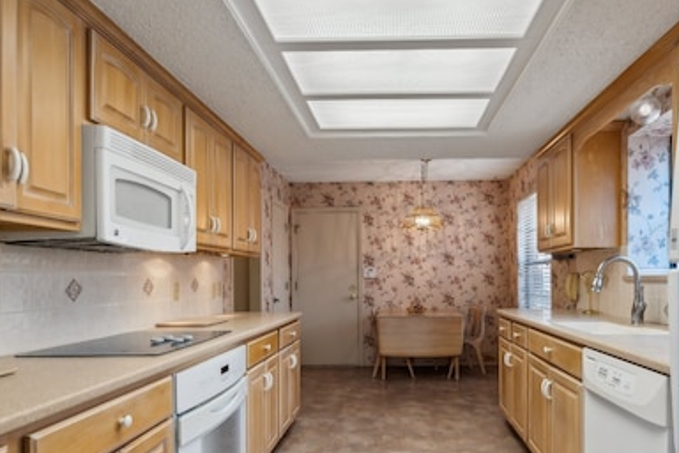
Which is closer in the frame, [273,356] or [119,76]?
[119,76]

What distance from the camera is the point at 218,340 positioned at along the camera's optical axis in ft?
6.87

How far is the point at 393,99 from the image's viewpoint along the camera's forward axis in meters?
2.91

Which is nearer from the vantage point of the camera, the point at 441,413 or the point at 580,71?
the point at 580,71

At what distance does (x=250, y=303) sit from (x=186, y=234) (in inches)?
97.1

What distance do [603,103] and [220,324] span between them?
8.71 feet

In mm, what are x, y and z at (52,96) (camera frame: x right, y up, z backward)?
(-938, 418, -1708)

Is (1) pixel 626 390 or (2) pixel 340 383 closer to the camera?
(1) pixel 626 390

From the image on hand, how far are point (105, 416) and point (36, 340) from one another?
83cm

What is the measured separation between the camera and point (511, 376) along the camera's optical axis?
305 centimetres

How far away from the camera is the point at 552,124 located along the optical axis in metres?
3.18

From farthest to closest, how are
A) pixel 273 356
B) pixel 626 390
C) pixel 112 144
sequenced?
pixel 273 356, pixel 112 144, pixel 626 390

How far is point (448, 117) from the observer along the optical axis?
3.22 meters

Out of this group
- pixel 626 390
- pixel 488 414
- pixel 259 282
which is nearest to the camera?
pixel 626 390

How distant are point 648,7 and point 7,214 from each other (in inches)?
92.8

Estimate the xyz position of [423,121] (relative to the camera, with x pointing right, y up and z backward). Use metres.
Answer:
(0.62, 0.73, -3.32)

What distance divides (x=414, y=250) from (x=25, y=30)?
476 cm

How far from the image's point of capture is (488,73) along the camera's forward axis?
2531mm

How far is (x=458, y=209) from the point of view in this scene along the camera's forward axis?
5.83 metres

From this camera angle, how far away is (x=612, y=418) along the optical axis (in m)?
1.57

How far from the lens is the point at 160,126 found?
2.46m

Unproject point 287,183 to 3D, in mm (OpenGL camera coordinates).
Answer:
(-615, 515, -6011)

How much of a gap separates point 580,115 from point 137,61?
2563 mm
